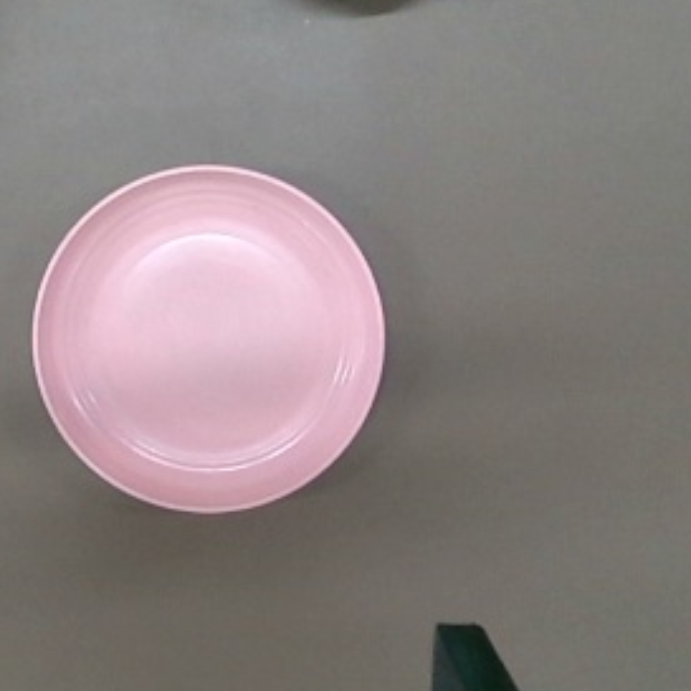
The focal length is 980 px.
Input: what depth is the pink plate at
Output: About 0.574 m
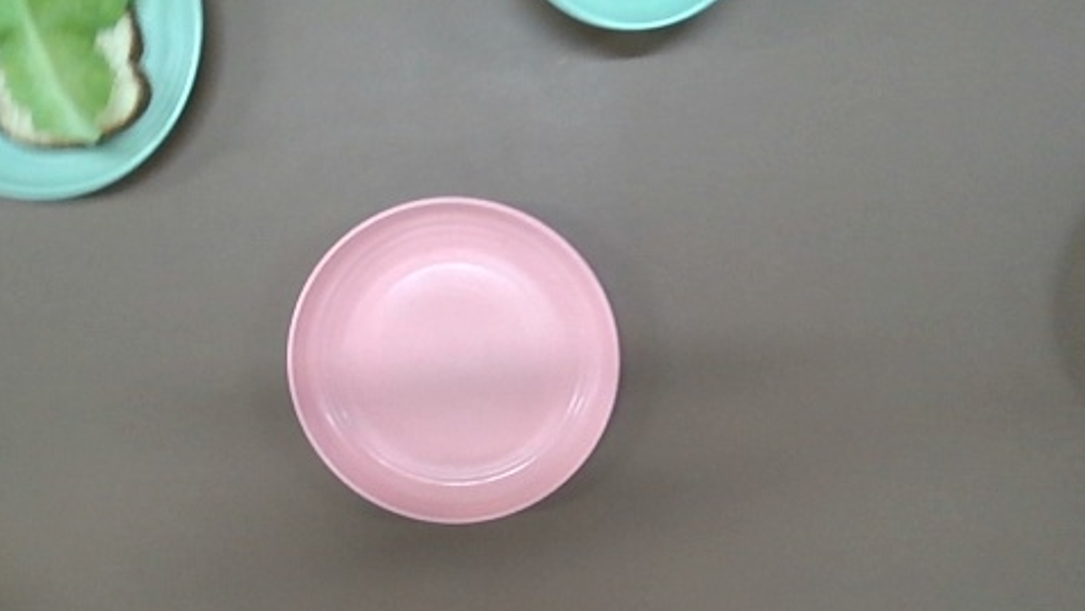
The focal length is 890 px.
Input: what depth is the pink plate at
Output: About 0.547 m
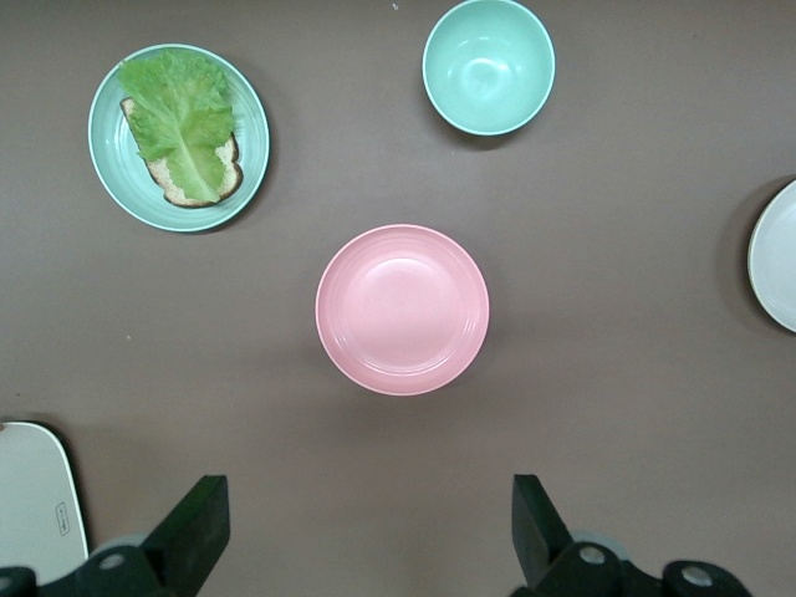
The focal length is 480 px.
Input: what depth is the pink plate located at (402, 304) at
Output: About 0.571 m
